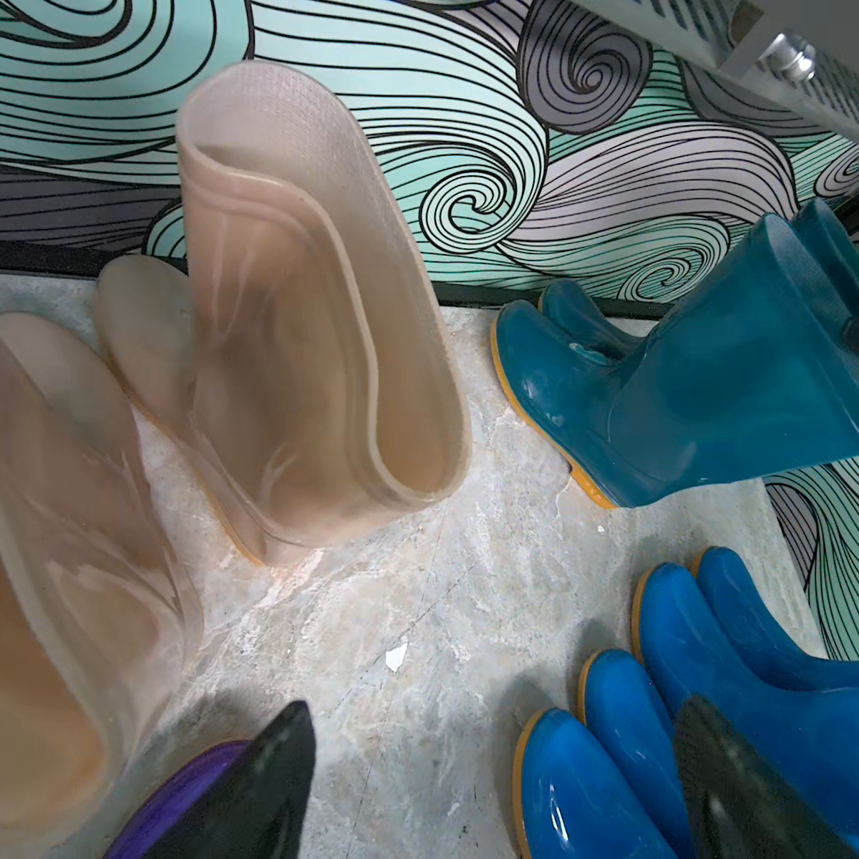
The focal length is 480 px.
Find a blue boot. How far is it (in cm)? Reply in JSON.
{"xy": [737, 398], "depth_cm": 36.0}
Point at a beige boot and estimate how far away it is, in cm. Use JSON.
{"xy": [303, 293], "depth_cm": 17.3}
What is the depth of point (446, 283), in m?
0.556
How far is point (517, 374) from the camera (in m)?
0.498
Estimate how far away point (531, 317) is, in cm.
51.8
